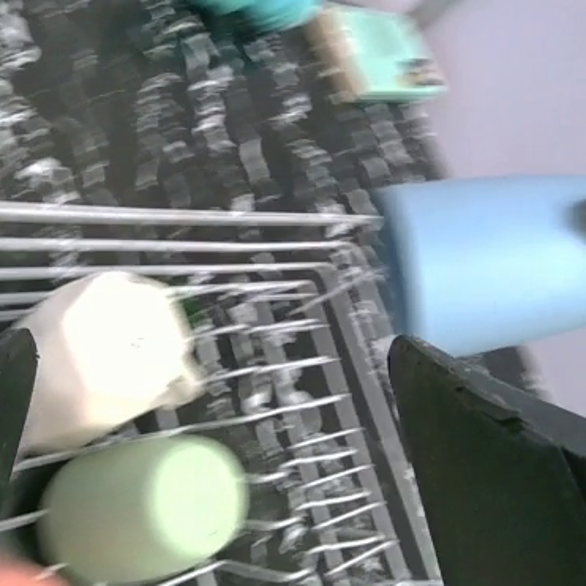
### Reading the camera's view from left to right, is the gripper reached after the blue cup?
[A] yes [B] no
[B]

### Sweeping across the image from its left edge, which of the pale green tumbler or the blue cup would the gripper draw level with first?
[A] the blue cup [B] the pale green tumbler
[B]

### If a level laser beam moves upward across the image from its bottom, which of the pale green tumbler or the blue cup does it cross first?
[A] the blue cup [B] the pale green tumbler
[B]

